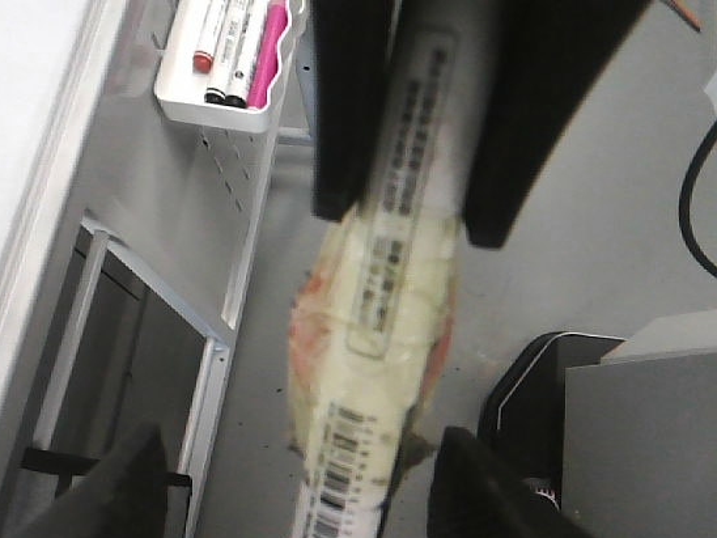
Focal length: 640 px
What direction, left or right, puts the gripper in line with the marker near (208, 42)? left
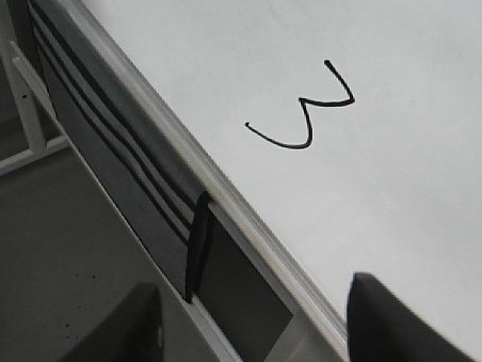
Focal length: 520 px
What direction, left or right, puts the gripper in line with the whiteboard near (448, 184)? right
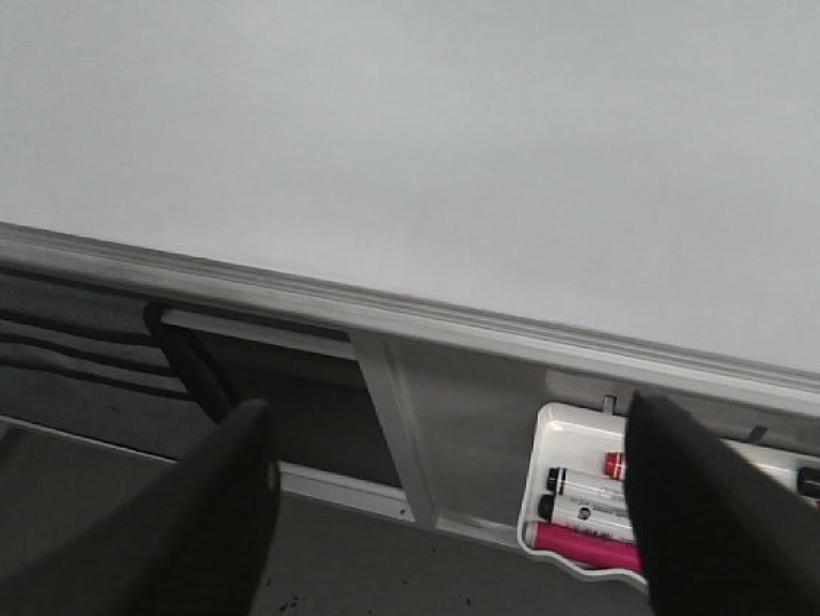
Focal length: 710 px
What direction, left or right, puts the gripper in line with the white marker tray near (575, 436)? right
